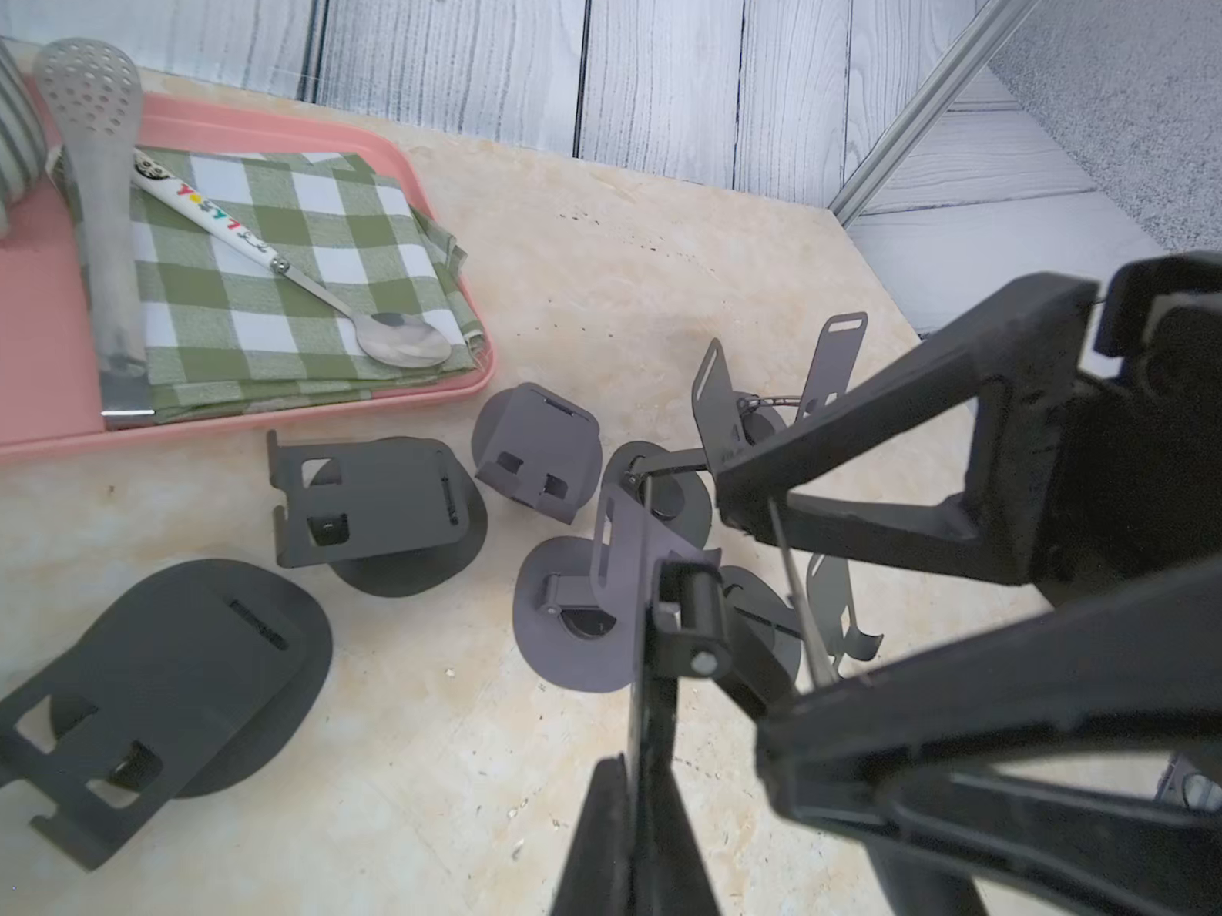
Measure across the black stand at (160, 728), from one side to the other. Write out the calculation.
Real size ≈ 6.9 cm
Edge pixels: (88, 628), (206, 793)
Size in pixels = √((206 − 88)² + (793 − 628)²) = 203 px
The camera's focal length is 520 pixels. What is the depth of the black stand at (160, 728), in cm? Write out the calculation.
Depth = focal length × real size / size in pixels = 520 × 6.9 / 203 = 17.7 cm
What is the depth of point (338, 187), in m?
0.326
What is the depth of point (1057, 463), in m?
0.105
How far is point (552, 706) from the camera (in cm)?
25.4
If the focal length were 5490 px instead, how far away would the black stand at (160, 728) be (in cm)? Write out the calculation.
Depth = focal length × real size / size in pixels = 5490 × 6.9 / 203 = 186.6 cm
